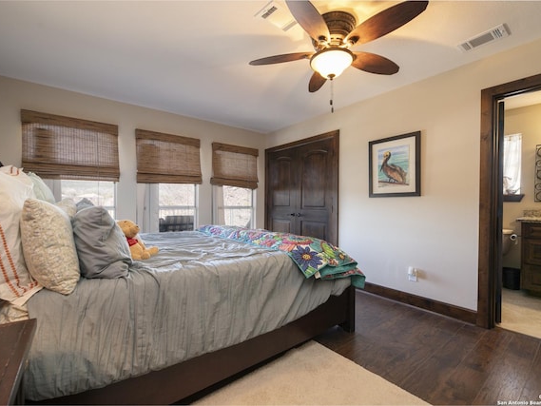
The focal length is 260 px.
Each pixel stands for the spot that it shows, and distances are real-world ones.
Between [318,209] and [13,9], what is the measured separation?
3.62m

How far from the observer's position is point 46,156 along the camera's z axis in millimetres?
2964

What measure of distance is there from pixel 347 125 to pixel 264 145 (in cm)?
182

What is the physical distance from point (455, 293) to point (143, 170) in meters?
3.97

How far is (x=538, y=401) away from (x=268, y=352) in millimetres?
1585

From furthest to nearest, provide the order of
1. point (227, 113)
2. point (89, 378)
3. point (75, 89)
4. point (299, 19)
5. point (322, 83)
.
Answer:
point (227, 113) > point (75, 89) > point (322, 83) > point (299, 19) > point (89, 378)

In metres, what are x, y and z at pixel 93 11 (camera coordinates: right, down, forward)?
(-1.25, -1.36, 1.84)

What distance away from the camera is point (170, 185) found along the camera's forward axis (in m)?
3.89

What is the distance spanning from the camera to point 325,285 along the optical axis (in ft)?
6.51

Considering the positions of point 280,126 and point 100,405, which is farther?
point 280,126

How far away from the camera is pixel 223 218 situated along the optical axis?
4393mm

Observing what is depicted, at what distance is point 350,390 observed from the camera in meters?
1.53

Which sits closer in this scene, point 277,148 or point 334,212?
point 334,212

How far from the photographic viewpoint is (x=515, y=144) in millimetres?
3514

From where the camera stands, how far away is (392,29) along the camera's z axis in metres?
1.59

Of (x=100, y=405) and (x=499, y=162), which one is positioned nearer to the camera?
(x=100, y=405)

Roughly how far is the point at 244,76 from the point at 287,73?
460 millimetres

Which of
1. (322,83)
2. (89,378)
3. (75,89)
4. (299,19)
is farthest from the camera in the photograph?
(75,89)

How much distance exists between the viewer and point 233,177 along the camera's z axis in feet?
14.6

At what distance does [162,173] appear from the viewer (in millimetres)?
3716

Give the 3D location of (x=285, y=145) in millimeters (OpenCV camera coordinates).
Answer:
(266, -992, 4456)

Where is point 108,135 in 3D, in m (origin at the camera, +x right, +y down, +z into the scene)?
(-2.08, -0.87, 3.35)

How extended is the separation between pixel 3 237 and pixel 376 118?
3.43 meters
